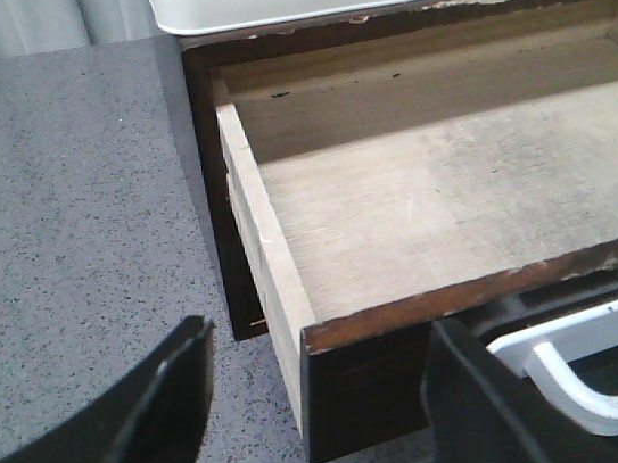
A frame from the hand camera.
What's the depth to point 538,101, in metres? 0.362
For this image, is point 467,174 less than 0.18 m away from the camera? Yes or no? no
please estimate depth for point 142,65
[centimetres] 67.1
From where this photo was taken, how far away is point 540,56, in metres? 0.397
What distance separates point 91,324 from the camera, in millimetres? 396
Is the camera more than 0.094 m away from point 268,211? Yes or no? yes
